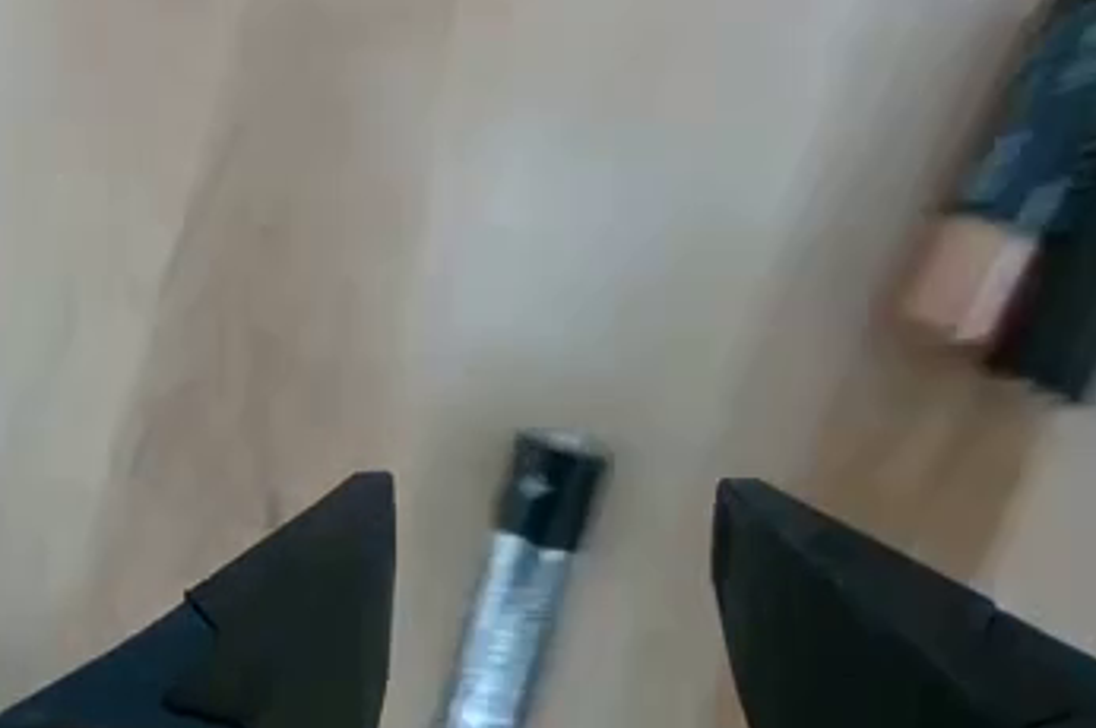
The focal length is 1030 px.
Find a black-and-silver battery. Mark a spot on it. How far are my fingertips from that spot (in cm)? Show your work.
Where the fingertips would meet: pixel (568, 528), depth ≈ 11.0 cm
Black-and-silver battery: pixel (559, 460), depth ≈ 15.5 cm
Forward = object depth − fingertip depth = 15.5 − 11.0 = 4.5 cm
Right of the fingertips ≈ 0.3 cm
Down from the fingertips ≈ -0.2 cm
Straight-line distance = √(forward² + right² + down²) = √(4.5² + 0.3² + (-0.2)²) = 4.5 cm
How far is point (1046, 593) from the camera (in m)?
0.146
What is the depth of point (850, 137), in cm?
14.8
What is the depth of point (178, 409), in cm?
16.6
